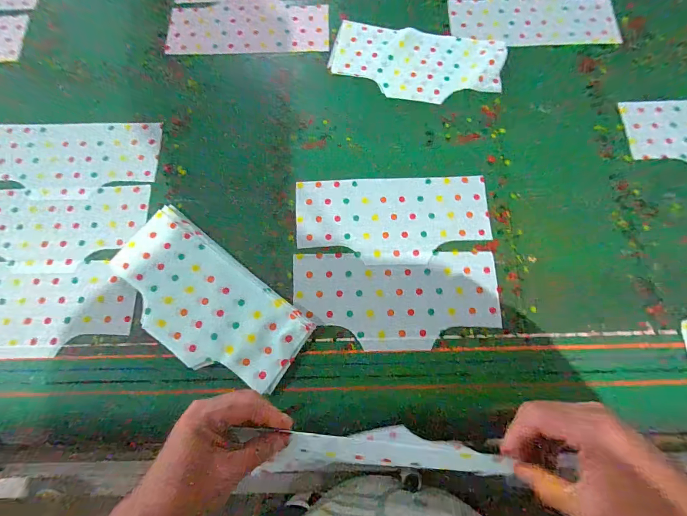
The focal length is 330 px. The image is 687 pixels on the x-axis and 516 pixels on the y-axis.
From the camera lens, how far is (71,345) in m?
0.459

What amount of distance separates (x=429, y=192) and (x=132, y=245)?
457mm

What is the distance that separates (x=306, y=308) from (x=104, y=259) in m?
0.310

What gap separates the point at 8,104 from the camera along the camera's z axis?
0.603 m

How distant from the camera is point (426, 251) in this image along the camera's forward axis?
48.6cm

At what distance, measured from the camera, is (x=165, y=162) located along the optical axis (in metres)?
0.527

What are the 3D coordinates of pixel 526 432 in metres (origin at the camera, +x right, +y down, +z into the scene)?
(0.159, 0.152, 0.292)

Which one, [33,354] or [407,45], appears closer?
[33,354]

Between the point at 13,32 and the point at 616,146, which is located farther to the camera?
the point at 13,32

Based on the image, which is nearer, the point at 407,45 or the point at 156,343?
the point at 156,343

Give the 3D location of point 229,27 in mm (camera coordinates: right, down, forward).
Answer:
(-210, -426, 600)

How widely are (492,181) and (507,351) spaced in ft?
0.845

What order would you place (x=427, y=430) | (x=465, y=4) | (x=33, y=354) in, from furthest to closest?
(x=465, y=4), (x=33, y=354), (x=427, y=430)

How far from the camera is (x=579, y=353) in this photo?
17.69 inches

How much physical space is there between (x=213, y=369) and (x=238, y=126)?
380 millimetres

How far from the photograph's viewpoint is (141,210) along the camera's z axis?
0.502 m

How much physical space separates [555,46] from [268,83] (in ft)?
1.683

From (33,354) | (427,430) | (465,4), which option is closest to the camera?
(427,430)

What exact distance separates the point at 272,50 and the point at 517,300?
0.579 metres

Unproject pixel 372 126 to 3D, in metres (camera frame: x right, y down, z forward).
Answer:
(0.049, -0.222, 0.558)

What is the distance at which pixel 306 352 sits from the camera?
0.446 meters

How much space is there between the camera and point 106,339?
45.7cm

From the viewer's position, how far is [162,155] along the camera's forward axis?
1.737 ft
